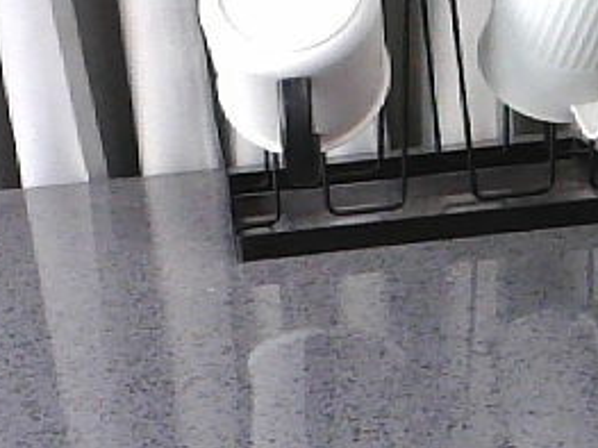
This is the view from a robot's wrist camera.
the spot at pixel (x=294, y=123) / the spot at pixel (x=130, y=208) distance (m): 0.202
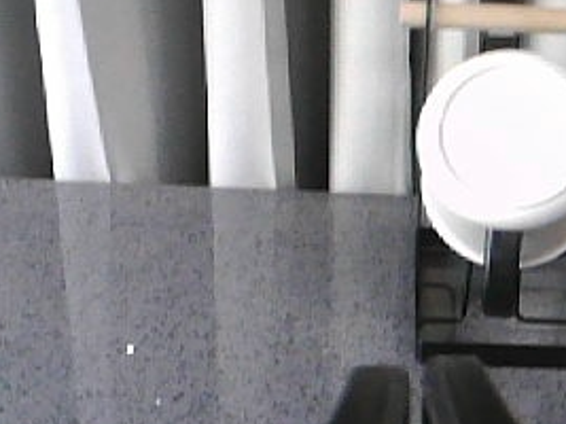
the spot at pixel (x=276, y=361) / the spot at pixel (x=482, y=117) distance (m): 0.175
